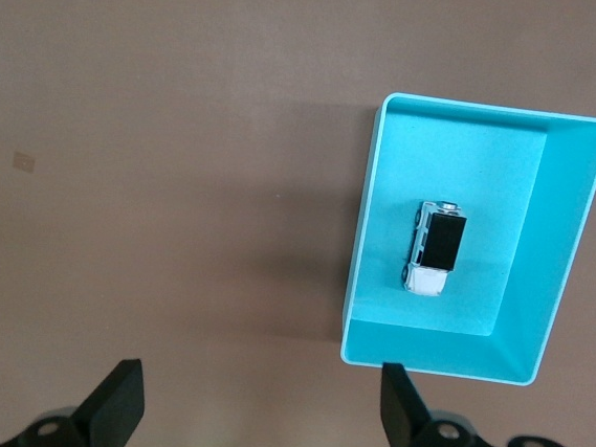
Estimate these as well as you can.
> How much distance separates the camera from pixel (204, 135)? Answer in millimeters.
533
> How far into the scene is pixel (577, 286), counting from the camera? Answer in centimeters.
56.7
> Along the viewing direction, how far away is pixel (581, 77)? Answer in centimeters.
50.2
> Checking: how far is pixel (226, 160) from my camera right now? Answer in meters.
0.540
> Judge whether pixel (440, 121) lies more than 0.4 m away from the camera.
Yep
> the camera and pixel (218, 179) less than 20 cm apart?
Nope
